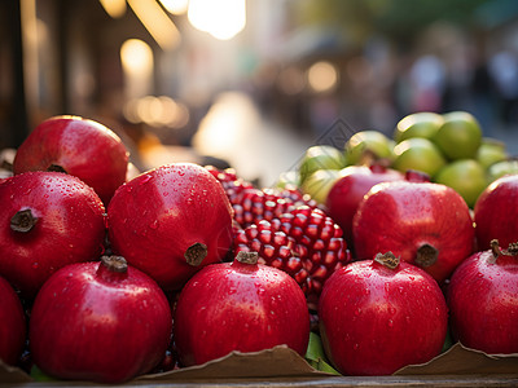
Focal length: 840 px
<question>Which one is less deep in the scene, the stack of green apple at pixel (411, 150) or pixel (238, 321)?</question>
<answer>Pixel (238, 321).</answer>
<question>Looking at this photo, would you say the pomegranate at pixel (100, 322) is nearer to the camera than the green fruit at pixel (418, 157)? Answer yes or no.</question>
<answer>Yes.</answer>
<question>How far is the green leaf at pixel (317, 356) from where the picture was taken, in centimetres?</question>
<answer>56.0 cm.</answer>
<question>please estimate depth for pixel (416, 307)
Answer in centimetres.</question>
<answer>52.8 cm.</answer>
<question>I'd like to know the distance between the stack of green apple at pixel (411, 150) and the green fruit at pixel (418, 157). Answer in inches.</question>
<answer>0.4 in.</answer>
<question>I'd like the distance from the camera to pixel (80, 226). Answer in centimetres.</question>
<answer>53.9 cm.</answer>
